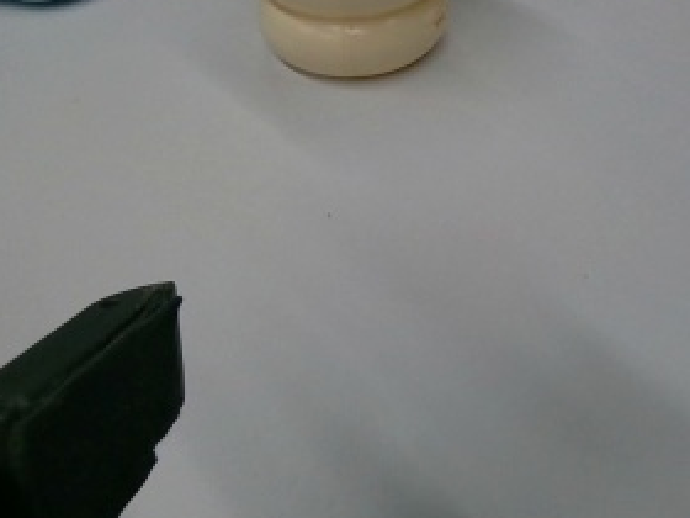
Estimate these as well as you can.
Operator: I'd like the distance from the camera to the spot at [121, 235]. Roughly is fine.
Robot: 23 centimetres
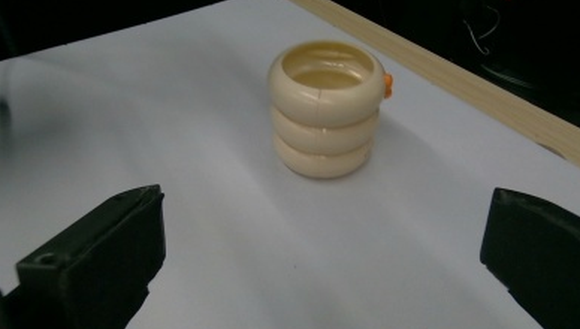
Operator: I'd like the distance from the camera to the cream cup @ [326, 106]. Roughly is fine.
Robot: 25 centimetres
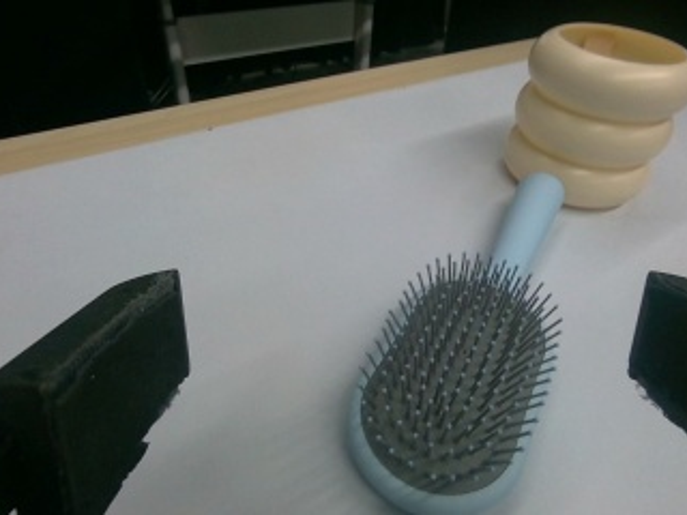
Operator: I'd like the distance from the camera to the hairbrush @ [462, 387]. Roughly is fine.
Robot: 18 centimetres
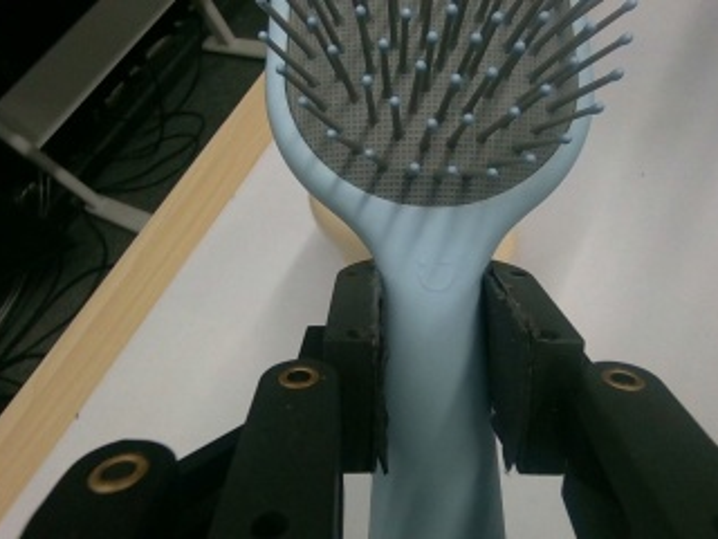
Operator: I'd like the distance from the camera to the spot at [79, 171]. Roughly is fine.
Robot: 177 centimetres
